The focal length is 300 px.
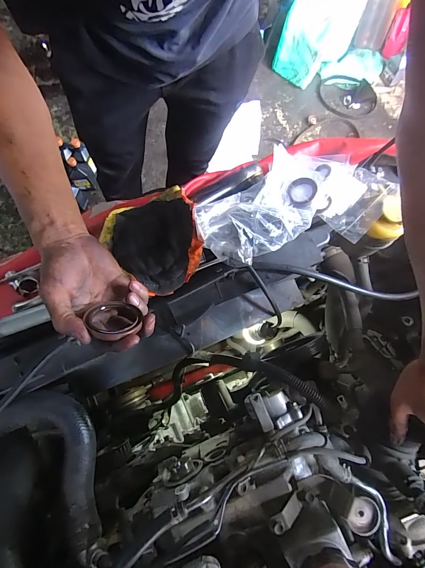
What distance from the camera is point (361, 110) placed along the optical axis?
167.0 centimetres

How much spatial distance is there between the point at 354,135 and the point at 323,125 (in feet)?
0.575

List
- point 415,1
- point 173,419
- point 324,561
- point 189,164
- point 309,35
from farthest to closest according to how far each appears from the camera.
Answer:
point 309,35, point 189,164, point 173,419, point 324,561, point 415,1

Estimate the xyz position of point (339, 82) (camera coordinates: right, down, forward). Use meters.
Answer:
(0.716, -1.134, 1.708)

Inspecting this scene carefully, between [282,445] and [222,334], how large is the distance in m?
0.163

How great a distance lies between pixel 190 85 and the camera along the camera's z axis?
57.4 centimetres

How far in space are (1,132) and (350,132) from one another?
1.774 m

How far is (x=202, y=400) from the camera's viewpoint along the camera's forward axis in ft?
2.804

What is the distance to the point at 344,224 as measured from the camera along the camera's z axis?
1.547ft

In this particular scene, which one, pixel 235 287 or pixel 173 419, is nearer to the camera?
pixel 235 287

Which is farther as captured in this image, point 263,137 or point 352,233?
point 263,137

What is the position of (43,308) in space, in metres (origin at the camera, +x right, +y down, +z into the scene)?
(-0.247, 0.037, 0.436)

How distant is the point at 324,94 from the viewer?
172.0 cm

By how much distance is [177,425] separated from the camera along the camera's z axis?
774mm

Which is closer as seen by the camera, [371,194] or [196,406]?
[371,194]

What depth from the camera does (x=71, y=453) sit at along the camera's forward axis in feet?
1.398

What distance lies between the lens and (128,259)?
442 mm

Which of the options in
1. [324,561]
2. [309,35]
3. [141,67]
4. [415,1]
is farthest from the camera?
[309,35]

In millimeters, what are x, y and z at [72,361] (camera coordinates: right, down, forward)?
(-203, 113, 432)

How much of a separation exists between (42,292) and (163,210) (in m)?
0.222

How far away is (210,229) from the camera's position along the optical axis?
46.2 centimetres

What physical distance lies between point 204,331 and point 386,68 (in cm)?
199.0

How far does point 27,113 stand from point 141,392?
680 mm
